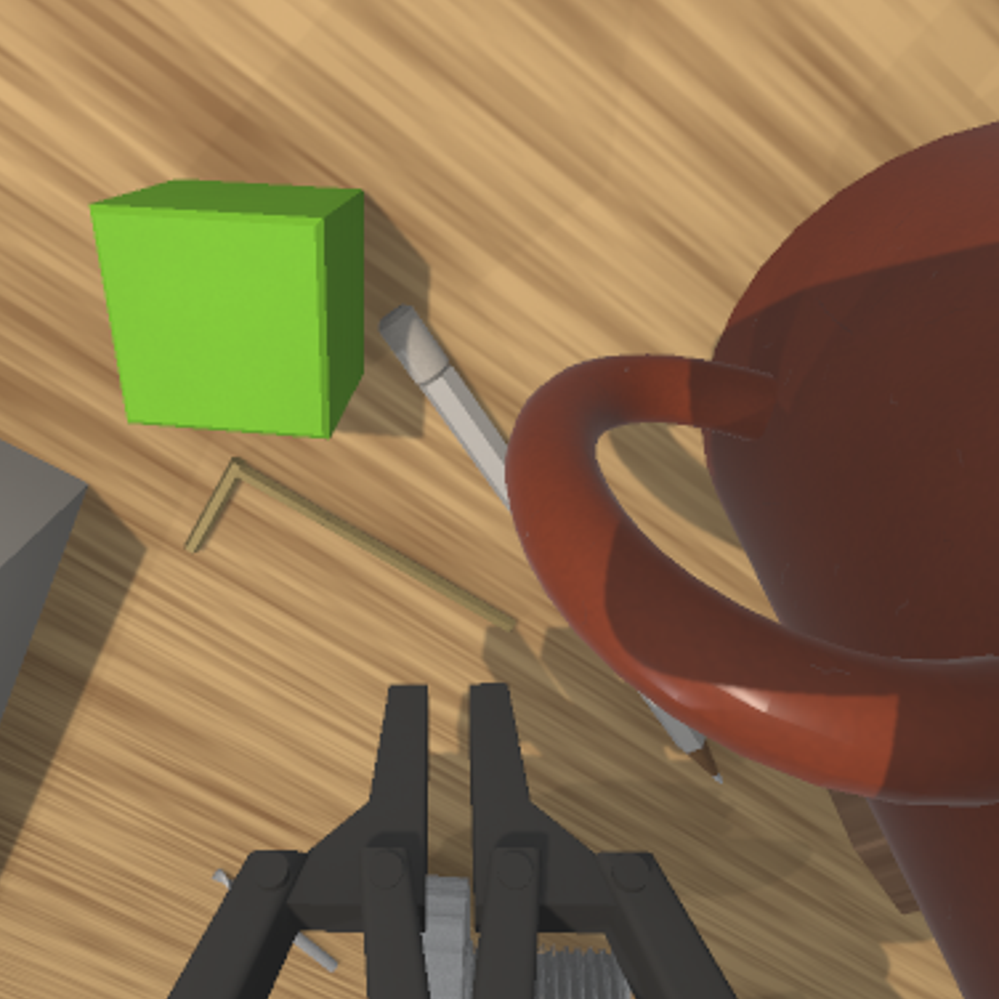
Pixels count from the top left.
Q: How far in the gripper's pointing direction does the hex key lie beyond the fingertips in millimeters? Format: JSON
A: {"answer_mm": 40}
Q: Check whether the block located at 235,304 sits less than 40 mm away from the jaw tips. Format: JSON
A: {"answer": false}
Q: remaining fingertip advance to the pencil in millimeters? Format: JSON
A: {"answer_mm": 38}
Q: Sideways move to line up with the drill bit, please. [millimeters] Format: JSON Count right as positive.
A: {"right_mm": -43}
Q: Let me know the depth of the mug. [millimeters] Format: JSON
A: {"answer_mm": 71}
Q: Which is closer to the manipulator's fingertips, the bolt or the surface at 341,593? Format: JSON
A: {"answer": "surface at 341,593"}
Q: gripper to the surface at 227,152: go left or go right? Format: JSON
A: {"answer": "left"}
